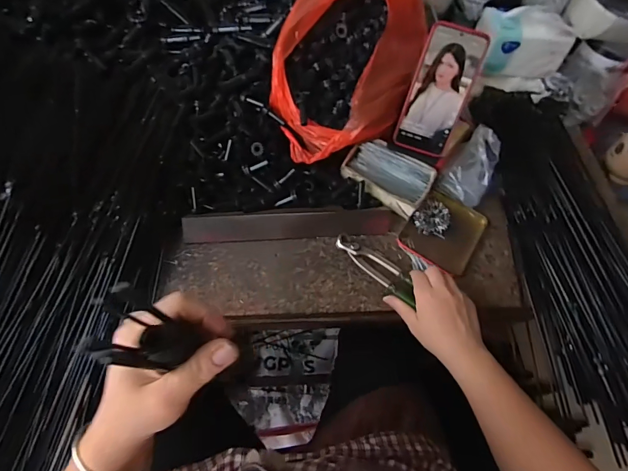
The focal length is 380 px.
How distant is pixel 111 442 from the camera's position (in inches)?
9.75

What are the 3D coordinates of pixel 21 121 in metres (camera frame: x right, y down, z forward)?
(-0.361, -0.140, 0.467)

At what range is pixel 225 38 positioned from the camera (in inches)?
24.16

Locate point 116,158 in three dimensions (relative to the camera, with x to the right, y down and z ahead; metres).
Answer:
(-0.267, -0.104, 0.513)

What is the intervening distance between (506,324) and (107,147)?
589 millimetres

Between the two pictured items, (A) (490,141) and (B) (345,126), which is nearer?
(B) (345,126)

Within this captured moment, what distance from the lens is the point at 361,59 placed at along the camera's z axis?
558mm

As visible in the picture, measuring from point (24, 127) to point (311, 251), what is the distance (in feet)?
1.284

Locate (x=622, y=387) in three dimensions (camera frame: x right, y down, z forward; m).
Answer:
(0.365, 0.180, 0.449)

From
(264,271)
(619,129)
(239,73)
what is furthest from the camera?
(619,129)

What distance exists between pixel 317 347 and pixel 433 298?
865mm

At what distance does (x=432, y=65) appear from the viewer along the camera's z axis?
513 millimetres

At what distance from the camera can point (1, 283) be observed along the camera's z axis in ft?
1.415

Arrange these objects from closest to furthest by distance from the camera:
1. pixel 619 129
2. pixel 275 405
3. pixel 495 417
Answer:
pixel 495 417
pixel 619 129
pixel 275 405

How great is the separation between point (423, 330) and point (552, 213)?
0.281 meters

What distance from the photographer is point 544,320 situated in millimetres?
512

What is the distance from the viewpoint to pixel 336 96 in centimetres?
55.6

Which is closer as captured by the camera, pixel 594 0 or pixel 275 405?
pixel 594 0

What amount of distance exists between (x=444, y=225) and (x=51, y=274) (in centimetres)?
52.1

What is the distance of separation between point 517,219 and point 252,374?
3.028ft

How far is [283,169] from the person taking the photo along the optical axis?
553 mm

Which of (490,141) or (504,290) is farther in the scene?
(490,141)

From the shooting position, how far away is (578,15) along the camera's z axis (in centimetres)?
68.7
